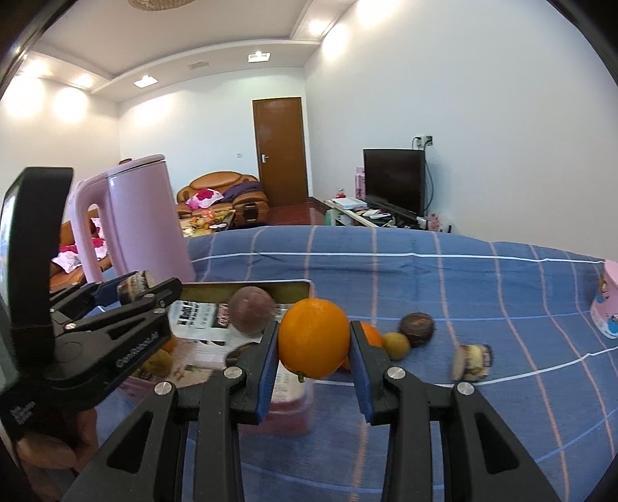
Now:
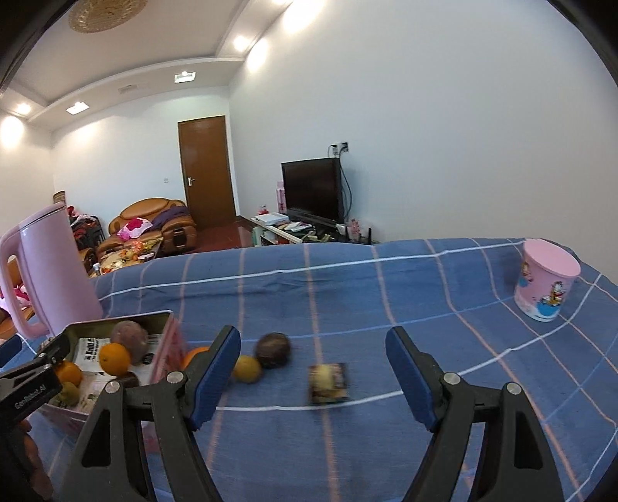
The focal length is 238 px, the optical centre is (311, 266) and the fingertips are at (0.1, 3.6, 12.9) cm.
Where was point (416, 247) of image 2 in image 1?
[524, 251]
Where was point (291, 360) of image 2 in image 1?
[431, 341]
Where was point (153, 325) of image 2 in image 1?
[282, 294]
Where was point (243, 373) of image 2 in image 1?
[397, 349]
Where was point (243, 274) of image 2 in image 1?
[377, 253]
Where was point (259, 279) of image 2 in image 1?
[393, 260]
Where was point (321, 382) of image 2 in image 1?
[473, 360]
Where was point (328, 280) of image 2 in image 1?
[455, 269]
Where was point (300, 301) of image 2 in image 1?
[431, 285]
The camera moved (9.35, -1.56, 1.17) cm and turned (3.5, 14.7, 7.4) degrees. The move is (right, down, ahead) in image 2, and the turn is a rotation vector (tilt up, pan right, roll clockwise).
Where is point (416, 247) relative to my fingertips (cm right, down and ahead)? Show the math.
Match in image 1: (524, 251)
Lens distortion: too large to triangulate
Estimated depth ~ 31.2 cm
Right of the camera ~ 14.8 cm
Down from the camera ~ -2.6 cm
Offset = (right, down, depth) - fingertips = (14.8, -2.6, 31.2) - (0.1, 3.6, 12.9) = (14.7, -6.2, 18.3) cm
If I closed now, would that point be between the fingertips? no
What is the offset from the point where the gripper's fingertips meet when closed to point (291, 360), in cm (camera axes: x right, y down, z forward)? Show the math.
Match in image 1: (431, 341)
Lens distortion: too large to triangulate
Estimated depth ~ 22.1 cm
Right of the camera ~ -2.0 cm
Down from the camera ~ 9.3 cm
Offset = (right, down, depth) - fingertips = (-2.0, 9.3, 22.1) - (0.1, 3.6, 12.9) = (-2.1, 5.7, 9.2) cm
If I closed now, would that point be between the fingertips? no
